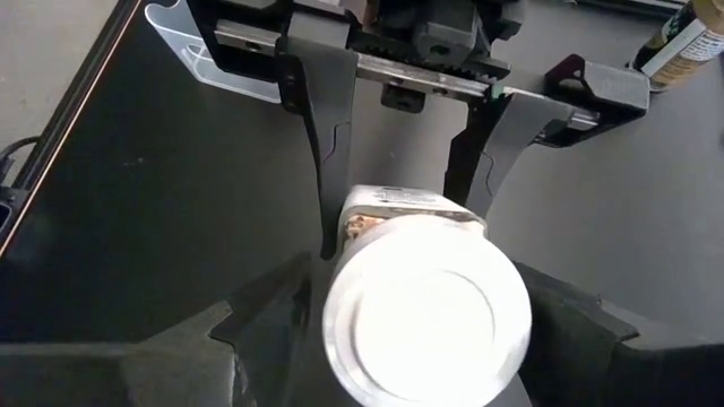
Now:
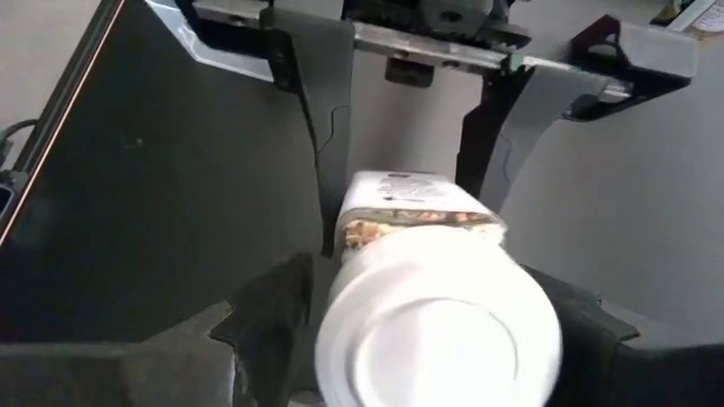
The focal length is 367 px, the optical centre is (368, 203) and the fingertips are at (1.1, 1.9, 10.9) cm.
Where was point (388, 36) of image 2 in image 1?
[385, 66]
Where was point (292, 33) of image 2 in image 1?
[303, 58]
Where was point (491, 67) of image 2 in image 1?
[475, 95]
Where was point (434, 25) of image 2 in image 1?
[426, 57]
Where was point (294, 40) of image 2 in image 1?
[305, 64]
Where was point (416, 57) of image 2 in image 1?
[410, 84]
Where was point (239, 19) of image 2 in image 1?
[254, 46]
